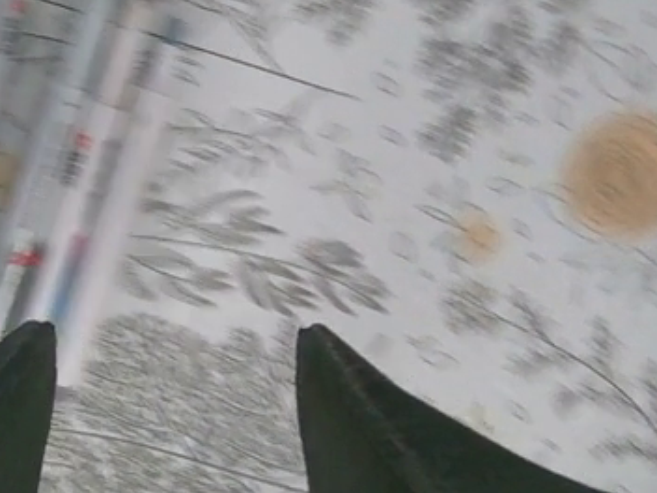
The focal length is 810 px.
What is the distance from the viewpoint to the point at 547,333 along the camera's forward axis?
0.901ft

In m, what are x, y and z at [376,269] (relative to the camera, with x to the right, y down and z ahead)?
(0.013, 0.007, 0.252)

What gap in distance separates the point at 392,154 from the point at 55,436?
132 millimetres

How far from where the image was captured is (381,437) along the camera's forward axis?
0.304ft

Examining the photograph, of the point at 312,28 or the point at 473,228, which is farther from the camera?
the point at 473,228

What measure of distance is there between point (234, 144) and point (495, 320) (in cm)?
10.2

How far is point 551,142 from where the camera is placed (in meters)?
0.260

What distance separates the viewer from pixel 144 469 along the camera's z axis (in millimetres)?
243

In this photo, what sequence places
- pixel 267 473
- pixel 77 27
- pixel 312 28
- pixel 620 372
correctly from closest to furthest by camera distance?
pixel 77 27, pixel 312 28, pixel 267 473, pixel 620 372

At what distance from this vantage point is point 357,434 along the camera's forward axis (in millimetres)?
96

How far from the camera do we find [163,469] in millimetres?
245

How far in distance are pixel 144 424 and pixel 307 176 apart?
0.090 meters

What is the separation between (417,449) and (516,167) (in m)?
0.181

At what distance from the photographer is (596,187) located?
26.8 centimetres

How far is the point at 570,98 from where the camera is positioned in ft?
0.851

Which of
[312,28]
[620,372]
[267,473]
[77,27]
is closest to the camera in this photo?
[77,27]

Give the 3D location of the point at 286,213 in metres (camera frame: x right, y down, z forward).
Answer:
(-0.013, -0.010, 0.239)

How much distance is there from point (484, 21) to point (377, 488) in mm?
188

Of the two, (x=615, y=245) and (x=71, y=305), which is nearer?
(x=71, y=305)

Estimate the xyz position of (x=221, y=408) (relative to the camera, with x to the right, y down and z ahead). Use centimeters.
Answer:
(-3.4, 5.0, 24.6)

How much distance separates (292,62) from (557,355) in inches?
5.12

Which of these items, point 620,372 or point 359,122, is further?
point 620,372

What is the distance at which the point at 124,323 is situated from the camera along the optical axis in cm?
23.1
